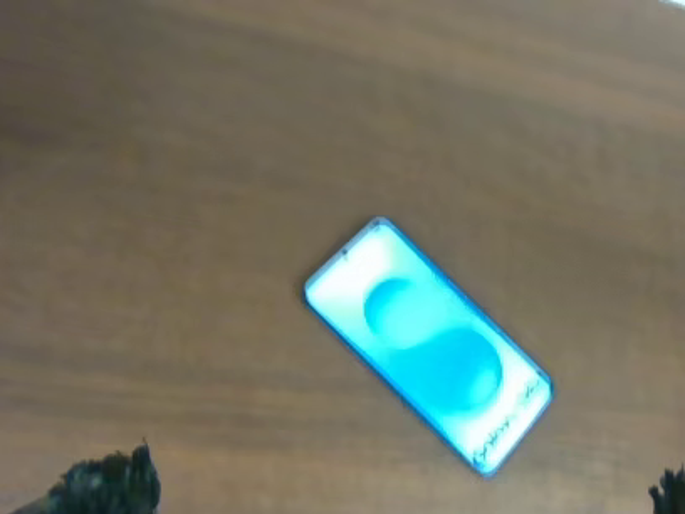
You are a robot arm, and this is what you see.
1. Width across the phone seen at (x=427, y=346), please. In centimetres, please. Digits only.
7.6
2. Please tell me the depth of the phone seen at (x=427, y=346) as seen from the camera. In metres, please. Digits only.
0.336
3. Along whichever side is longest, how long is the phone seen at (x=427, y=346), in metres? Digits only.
0.162
